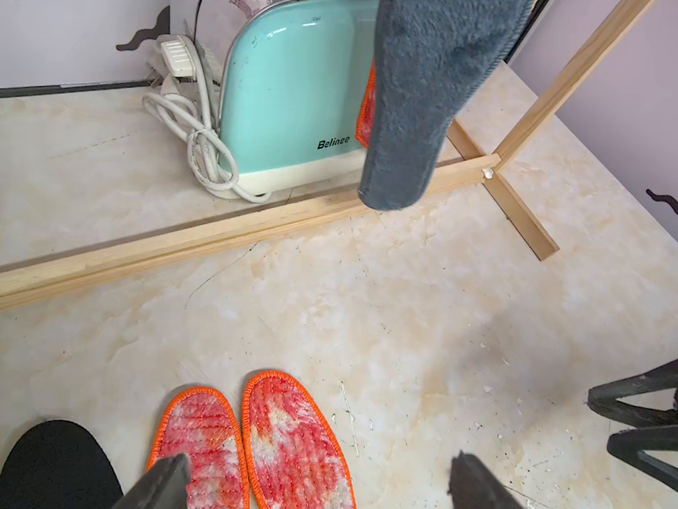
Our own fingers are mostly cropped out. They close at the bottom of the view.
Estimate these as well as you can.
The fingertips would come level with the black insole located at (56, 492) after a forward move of 104 millimetres.
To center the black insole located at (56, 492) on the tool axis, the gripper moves 170 millimetres left and 161 millimetres down.
